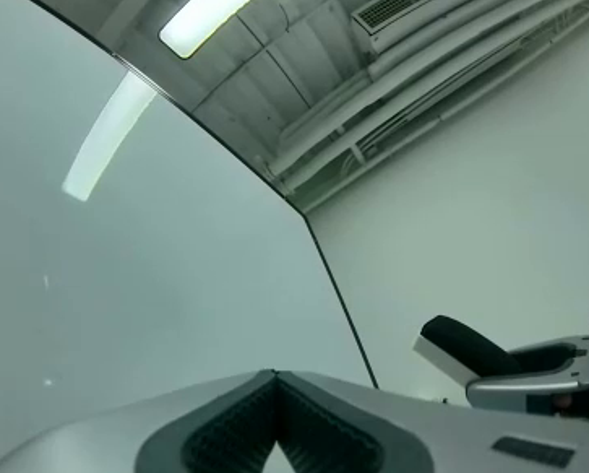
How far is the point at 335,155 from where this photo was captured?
152.9 cm

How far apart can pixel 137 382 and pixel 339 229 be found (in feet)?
5.314

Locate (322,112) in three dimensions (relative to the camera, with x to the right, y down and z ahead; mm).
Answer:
(178, -773, 1465)

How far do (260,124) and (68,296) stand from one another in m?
1.721

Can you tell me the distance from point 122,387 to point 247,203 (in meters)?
0.329

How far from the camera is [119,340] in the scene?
0.117 m

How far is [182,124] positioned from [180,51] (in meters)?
0.913

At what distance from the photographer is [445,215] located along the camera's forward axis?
1359 millimetres

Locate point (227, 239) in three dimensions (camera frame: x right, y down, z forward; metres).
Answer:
(-0.080, 0.003, 0.289)

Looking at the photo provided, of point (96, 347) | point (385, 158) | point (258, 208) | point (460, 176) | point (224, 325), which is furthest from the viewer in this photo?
point (385, 158)

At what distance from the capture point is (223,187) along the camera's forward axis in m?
0.360

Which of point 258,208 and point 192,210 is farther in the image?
point 258,208

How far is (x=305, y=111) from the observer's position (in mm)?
1638

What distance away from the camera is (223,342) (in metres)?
0.190

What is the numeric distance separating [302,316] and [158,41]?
1.576 meters

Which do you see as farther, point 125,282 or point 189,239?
point 189,239

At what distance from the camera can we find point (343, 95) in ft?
4.682

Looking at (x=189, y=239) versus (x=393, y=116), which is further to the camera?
(x=393, y=116)

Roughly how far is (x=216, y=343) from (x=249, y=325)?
5.2cm

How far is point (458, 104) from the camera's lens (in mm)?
1432

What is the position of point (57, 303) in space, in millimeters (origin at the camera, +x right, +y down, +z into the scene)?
(-129, 34, 96)

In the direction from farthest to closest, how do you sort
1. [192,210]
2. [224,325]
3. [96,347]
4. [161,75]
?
[161,75] → [192,210] → [224,325] → [96,347]

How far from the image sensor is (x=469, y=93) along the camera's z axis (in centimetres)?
144.6
